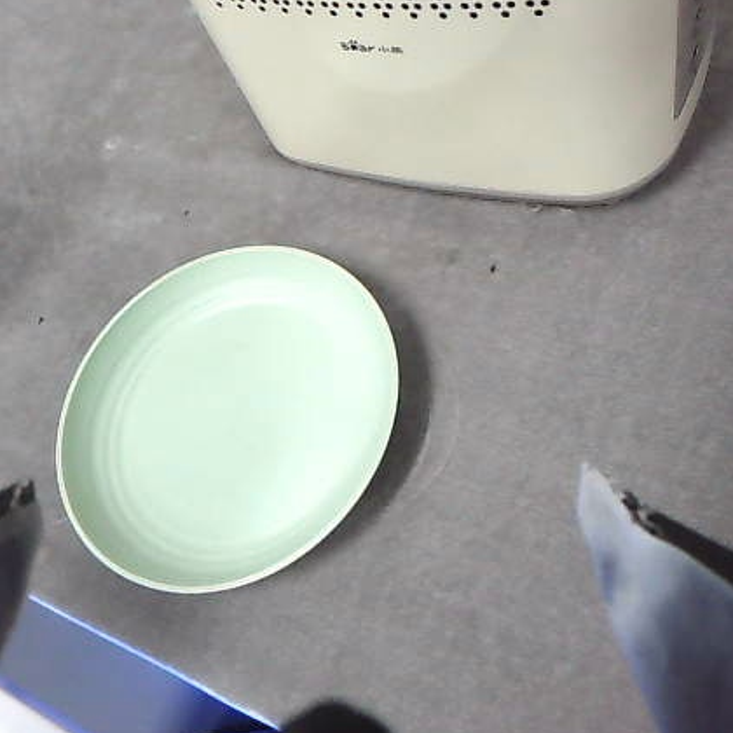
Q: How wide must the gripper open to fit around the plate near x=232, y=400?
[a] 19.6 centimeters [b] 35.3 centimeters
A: a
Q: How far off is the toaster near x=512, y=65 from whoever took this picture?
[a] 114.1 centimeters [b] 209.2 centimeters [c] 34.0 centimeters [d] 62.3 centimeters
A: c
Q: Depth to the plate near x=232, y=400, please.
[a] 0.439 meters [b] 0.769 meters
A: a
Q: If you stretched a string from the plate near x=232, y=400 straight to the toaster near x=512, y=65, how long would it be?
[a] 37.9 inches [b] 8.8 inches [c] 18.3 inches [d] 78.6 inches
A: b
